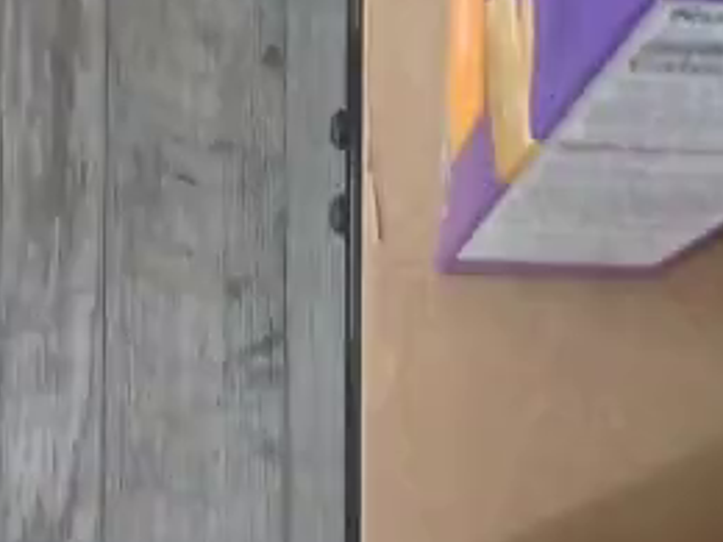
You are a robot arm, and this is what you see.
(1) The spot at [79, 460] is how far from the camera, in meters?
Solution: 0.426 meters.
(2) Is the spot at [449, 182] nearer to the camera than the spot at [40, 120], or the other way round?
Solution: The spot at [449, 182].
(3) So how far away from us is the spot at [374, 496] in this picture, in meters?
Solution: 0.362 meters.
(4) For this image, determine the depth of the spot at [685, 87]. Report lengths in meters.
Solution: 0.209 meters.
(5) What is the distance between the camera and the spot at [435, 537], in meters?
Solution: 0.361 meters.
(6) how far is it the spot at [421, 460] to the spot at [40, 120]
Report lengths in meters.
Solution: 0.146 meters.
